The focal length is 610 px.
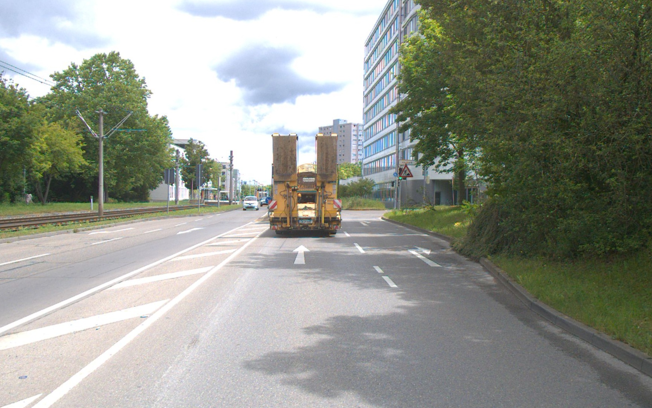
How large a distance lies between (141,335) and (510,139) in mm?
8352

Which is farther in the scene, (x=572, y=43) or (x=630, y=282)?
(x=572, y=43)

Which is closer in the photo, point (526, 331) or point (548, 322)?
point (526, 331)

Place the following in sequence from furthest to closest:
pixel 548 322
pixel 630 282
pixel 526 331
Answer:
pixel 630 282, pixel 548 322, pixel 526 331

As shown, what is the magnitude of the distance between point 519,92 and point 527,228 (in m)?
3.28

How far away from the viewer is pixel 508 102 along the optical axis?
40.9 feet

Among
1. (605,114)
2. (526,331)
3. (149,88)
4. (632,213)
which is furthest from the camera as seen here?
(149,88)

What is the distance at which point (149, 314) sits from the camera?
7.56m

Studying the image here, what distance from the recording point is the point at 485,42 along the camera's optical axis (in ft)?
38.1

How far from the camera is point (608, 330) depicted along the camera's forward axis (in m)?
6.70

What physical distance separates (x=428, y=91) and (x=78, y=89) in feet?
182

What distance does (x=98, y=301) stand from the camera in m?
8.50

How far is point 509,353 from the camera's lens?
617 cm

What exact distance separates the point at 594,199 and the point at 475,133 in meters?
3.55

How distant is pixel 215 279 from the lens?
34.7 ft

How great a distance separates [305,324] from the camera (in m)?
7.27

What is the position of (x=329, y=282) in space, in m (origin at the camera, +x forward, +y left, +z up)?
(10.52, -0.06, -1.28)

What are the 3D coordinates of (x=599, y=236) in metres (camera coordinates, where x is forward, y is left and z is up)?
(10.61, -4.74, -0.54)

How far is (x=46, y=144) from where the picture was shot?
48492mm

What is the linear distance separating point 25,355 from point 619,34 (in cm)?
902

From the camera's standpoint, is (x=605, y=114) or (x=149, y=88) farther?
(x=149, y=88)

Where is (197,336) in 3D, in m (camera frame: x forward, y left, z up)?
(6.50, 1.37, -1.34)

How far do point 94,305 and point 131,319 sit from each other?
1.28m
